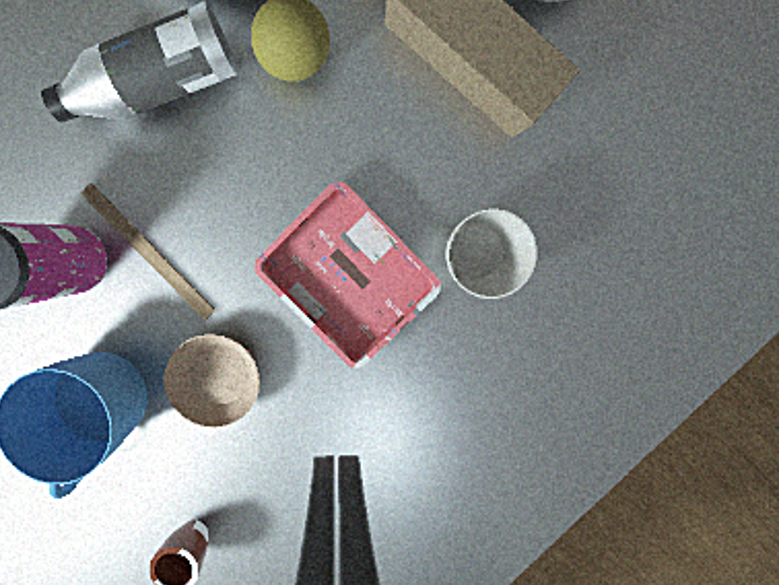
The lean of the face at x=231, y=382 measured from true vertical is 90°.
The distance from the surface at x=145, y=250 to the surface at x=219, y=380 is 14.3cm.
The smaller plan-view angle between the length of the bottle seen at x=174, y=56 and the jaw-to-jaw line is 20°.
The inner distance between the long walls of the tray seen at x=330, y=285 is 10.4cm.
